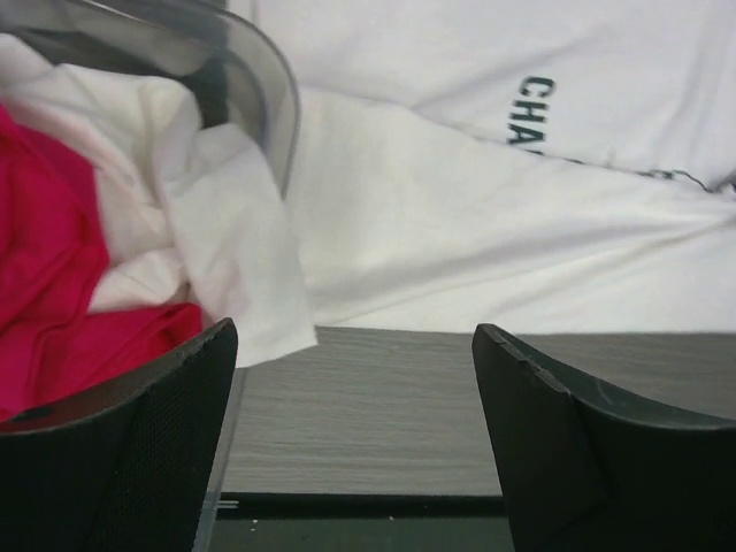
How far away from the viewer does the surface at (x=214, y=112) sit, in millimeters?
~278 mm

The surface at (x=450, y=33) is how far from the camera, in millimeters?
~303 mm

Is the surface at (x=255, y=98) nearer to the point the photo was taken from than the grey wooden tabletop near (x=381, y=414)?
yes

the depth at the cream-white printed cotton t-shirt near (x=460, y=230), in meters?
~0.327 m

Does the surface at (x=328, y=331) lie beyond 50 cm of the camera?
no

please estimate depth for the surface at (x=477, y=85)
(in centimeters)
~31.2 cm

